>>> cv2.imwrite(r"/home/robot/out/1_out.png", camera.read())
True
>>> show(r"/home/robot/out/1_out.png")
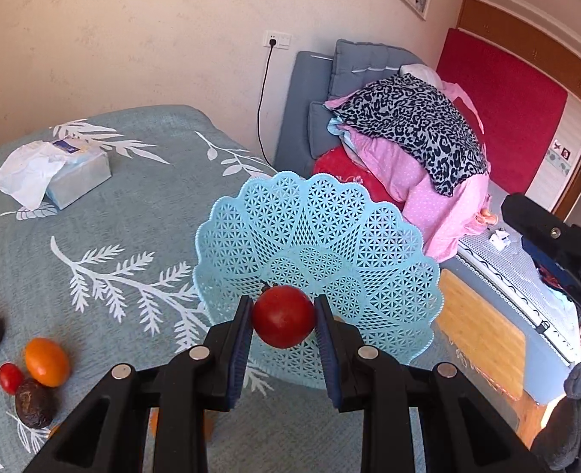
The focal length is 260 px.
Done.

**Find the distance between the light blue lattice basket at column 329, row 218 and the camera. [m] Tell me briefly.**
Around 0.295 m.

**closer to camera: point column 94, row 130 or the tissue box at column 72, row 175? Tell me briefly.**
Pretty sure it's the tissue box at column 72, row 175.

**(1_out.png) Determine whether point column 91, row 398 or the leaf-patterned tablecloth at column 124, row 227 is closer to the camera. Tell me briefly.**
It's point column 91, row 398.

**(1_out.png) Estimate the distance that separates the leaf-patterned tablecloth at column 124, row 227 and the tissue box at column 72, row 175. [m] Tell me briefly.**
About 0.101 m.

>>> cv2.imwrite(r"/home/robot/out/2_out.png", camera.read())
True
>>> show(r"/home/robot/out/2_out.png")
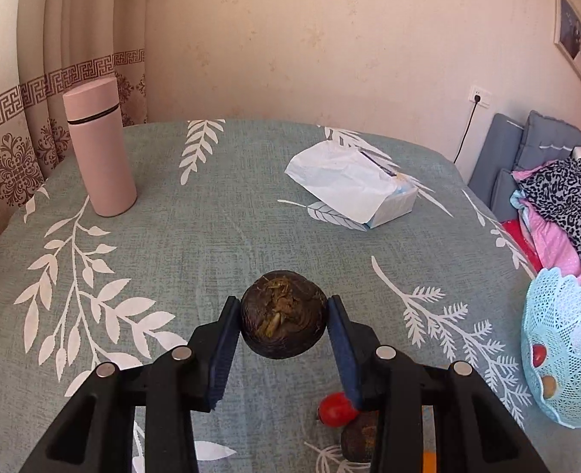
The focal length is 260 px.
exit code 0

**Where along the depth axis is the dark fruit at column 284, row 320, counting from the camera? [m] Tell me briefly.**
Approximately 0.106 m.

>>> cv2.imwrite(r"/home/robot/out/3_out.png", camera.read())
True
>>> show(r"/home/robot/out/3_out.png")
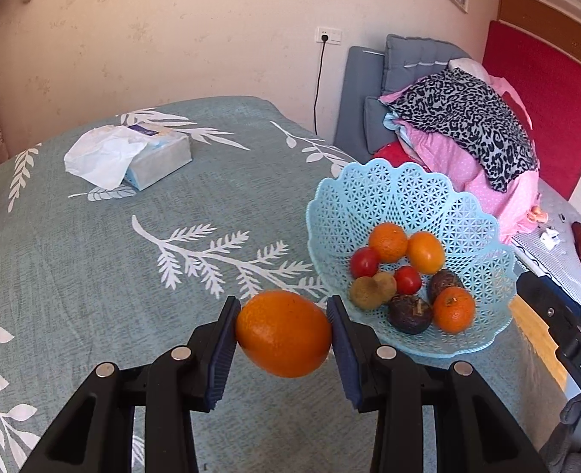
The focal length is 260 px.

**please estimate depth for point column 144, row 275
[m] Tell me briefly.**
0.210 m, roughly.

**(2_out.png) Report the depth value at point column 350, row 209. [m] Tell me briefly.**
It's roughly 0.285 m from the lens.

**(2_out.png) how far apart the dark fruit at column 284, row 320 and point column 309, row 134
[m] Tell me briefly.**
0.391 m

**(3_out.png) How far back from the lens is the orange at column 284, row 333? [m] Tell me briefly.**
It's 0.095 m away.

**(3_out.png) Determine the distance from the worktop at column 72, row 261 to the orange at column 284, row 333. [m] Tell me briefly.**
Best guess: 0.245 m.

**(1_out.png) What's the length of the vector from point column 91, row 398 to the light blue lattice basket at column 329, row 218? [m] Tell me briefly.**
Somewhere around 0.275 m.

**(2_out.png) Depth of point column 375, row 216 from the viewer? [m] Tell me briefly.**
Depth: 0.297 m.

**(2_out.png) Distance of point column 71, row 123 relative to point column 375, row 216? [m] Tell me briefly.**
Around 0.354 m.

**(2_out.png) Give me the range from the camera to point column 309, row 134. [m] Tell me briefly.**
Its depth is about 0.434 m.

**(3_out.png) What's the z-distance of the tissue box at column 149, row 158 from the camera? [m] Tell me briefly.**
The tissue box at column 149, row 158 sits about 0.273 m away.

